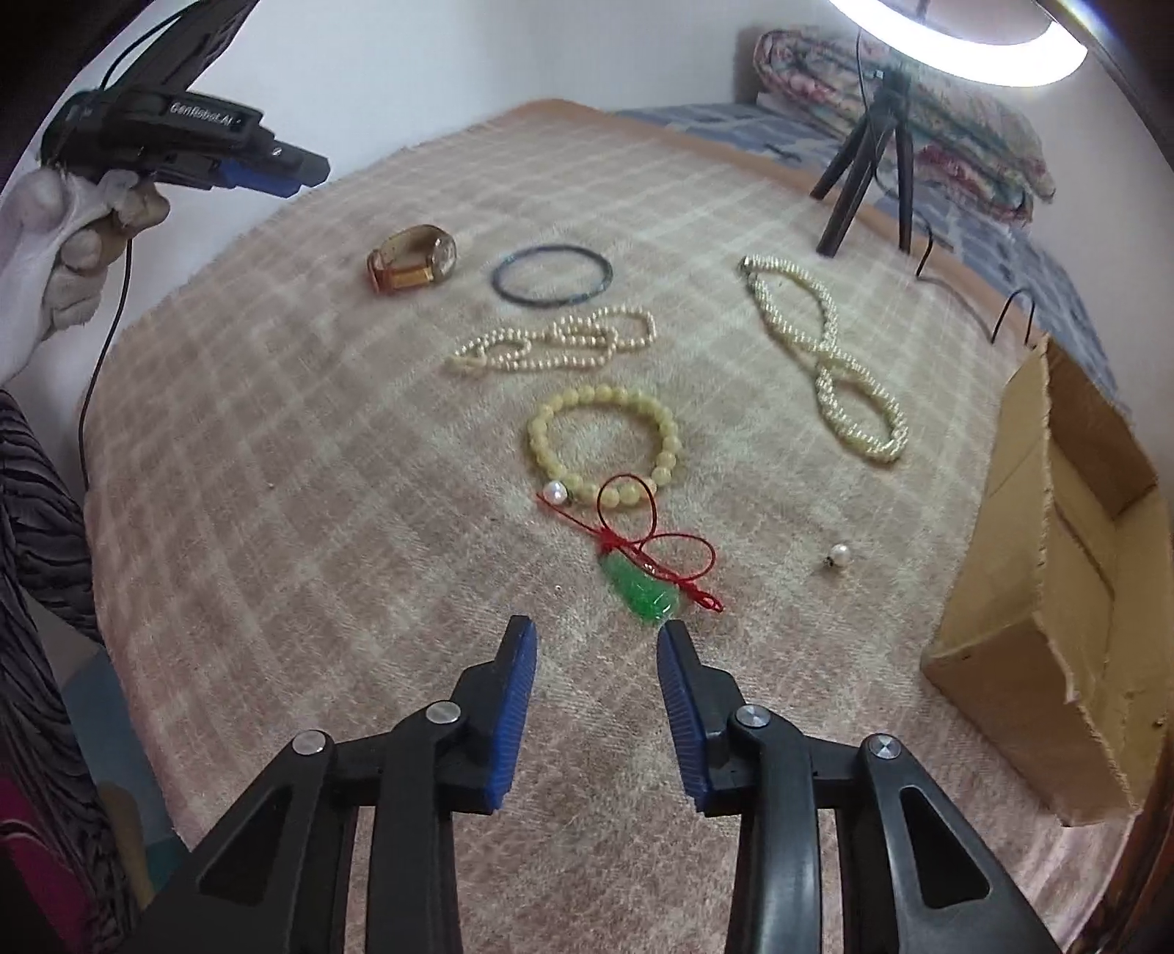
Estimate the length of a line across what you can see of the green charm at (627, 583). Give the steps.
Actual span ~ 3.0 cm
Opposite edges: (601, 568), (674, 611)
Span in the image = sqrt((674 - 601)**2 + (611 - 568)**2) = 85 px
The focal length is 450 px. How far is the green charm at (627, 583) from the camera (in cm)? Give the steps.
Distance = focal length * actual span / span in the image = 450 * 3.0 / 85 = 15.9 cm
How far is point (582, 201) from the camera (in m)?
0.296
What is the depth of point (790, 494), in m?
0.173
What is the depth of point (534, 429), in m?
0.180
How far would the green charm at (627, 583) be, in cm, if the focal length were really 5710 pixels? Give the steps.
Distance = focal length * actual span / span in the image = 5710 * 3.0 / 85 = 201.5 cm
